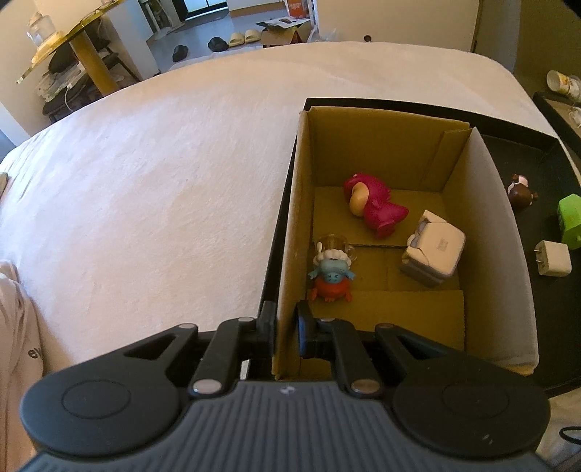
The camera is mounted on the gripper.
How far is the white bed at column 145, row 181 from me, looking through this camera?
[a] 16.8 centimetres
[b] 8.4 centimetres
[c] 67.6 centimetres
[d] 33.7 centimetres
d
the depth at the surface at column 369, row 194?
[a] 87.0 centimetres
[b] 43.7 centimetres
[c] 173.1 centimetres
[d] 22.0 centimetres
d
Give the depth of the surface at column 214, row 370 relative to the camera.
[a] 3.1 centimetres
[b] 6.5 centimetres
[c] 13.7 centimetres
b
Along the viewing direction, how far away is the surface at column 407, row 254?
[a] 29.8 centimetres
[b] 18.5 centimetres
b
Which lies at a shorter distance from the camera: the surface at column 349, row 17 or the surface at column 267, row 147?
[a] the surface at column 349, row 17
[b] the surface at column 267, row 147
b
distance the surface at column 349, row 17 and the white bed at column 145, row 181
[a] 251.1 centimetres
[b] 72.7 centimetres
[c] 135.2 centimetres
c
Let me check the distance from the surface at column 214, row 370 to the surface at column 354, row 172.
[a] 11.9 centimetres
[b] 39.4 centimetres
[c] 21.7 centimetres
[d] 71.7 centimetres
c
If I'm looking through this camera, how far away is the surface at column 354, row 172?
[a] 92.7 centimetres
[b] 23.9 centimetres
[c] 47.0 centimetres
b
